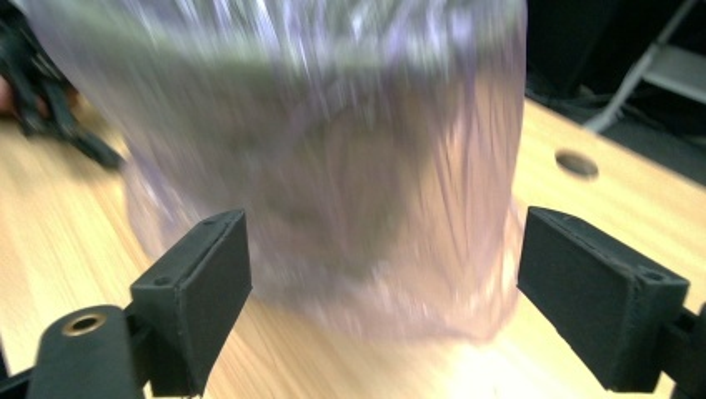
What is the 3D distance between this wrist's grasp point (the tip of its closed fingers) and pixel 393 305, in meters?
0.17

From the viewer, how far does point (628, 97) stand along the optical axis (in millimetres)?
1751

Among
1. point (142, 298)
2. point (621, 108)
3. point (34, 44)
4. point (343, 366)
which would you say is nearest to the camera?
point (142, 298)

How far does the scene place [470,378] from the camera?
239 mm

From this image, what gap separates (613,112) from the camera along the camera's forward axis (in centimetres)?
169.4

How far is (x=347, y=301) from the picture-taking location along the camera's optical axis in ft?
0.85

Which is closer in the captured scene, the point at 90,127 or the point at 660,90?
the point at 90,127

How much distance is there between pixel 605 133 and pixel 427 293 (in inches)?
73.68

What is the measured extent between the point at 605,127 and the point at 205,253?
2.09 metres

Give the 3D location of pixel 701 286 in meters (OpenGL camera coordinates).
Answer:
(0.302, -0.076, -0.311)

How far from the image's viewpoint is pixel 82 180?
326mm

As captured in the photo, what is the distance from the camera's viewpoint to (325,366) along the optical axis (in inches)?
9.27

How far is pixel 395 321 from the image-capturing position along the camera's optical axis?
0.26m

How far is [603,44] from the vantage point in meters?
1.54

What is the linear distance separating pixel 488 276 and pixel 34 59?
415 millimetres

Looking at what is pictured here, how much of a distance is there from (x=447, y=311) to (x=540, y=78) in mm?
1959

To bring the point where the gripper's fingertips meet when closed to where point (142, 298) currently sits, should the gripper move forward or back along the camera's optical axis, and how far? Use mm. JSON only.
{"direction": "back", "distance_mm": 51}

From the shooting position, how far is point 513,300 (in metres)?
0.28

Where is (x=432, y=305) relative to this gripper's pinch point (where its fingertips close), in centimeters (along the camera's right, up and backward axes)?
(5.1, -7.2, -15.7)

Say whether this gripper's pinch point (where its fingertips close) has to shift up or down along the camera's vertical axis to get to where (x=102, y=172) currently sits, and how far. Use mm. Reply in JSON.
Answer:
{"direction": "up", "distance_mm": 32}

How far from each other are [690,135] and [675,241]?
75.34 inches

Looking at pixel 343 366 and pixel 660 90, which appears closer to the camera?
pixel 343 366

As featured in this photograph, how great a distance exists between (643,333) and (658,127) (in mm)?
2282

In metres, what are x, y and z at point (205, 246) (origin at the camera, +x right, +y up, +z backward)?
(-0.031, -0.010, -0.076)

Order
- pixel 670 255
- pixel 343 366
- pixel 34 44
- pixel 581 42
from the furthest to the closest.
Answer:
1. pixel 581 42
2. pixel 670 255
3. pixel 34 44
4. pixel 343 366

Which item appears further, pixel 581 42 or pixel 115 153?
pixel 581 42

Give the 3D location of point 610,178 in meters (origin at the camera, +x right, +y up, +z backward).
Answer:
(0.293, 0.023, -0.408)
